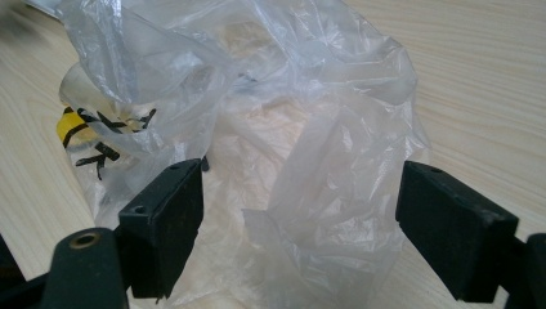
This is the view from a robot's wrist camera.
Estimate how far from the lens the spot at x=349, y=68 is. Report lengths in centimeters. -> Its depth is about 21.6 cm.
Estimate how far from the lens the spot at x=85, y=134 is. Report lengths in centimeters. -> Its depth is about 19.6 cm.
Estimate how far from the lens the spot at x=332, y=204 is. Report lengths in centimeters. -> Its depth is about 16.1 cm.
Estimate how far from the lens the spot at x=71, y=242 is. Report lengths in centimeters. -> Its depth is about 6.1 cm.
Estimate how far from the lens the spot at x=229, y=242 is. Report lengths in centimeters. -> Its depth is about 16.1 cm.
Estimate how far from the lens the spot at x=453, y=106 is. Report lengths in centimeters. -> Its depth is about 20.6 cm.
